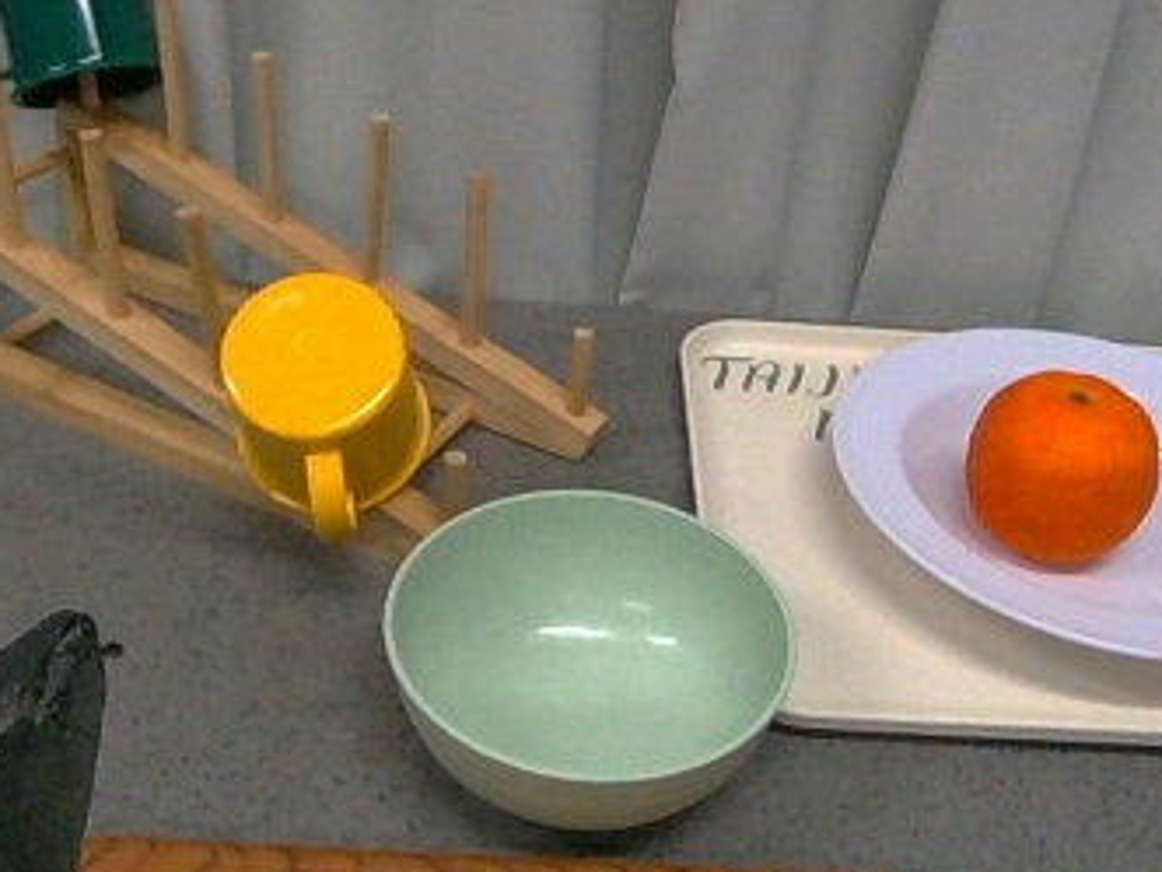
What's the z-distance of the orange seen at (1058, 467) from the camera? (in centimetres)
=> Somewhere near 54.2 centimetres.
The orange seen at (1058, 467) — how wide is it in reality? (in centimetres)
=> The orange seen at (1058, 467): about 7.3 centimetres.
